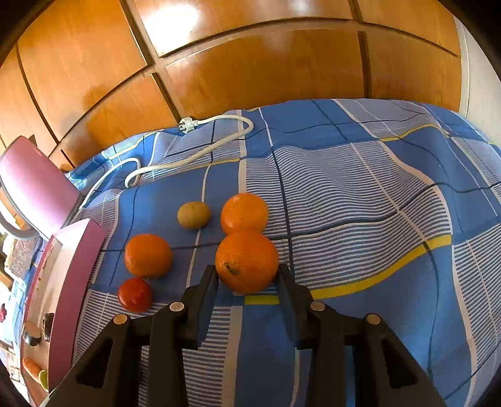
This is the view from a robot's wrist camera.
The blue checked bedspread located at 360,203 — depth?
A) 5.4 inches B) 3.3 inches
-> A
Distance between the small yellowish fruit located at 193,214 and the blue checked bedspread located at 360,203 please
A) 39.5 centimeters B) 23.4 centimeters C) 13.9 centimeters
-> C
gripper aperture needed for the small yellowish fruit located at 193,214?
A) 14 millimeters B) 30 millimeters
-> B
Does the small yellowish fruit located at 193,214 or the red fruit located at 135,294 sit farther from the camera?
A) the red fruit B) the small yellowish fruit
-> B
